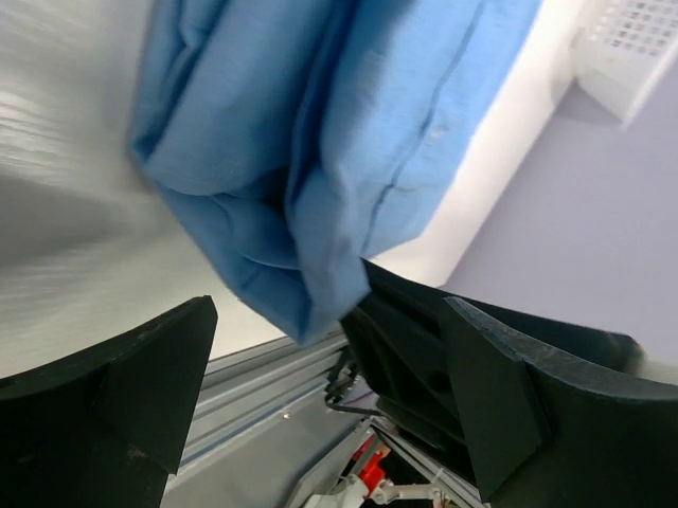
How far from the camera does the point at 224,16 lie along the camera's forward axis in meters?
0.12

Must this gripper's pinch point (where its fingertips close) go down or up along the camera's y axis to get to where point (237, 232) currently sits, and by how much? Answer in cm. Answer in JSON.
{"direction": "up", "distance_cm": 2.6}

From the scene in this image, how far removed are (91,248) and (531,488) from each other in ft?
0.48

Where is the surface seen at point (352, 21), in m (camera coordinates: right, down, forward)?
(0.003, -0.080, 0.139)

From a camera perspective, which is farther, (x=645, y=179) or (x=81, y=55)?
(x=645, y=179)

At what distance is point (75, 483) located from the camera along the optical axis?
0.07 m

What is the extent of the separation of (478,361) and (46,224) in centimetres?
13.3

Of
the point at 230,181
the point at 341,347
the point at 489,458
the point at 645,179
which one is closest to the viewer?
the point at 489,458

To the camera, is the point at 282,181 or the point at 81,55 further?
the point at 282,181

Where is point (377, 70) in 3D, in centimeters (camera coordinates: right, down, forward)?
(1.2, -6.4, 14.0)

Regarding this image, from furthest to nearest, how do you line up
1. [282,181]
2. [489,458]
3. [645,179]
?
1. [645,179]
2. [282,181]
3. [489,458]

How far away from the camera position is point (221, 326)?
239mm

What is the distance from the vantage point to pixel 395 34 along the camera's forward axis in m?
0.14

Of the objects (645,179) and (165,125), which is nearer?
(165,125)

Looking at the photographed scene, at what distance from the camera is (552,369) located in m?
0.08

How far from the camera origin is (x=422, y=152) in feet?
0.79

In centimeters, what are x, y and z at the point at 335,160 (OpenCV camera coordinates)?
(-0.2, -3.3, 13.6)

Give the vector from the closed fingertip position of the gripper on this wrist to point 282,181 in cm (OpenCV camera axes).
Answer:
(-1.9, -4.9, 2.2)

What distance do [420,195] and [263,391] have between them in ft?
0.68

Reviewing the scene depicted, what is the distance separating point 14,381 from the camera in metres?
0.08

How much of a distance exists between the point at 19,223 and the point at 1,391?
0.07 meters

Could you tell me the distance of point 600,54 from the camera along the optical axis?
1.641 ft

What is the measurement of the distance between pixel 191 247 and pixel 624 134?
2.442 feet

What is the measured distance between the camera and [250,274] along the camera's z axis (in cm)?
15.5

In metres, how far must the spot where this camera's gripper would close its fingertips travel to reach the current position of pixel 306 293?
0.01

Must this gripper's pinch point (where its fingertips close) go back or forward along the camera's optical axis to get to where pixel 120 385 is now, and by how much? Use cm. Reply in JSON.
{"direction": "back", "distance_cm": 6.1}

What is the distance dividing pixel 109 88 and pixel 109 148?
0.02 metres
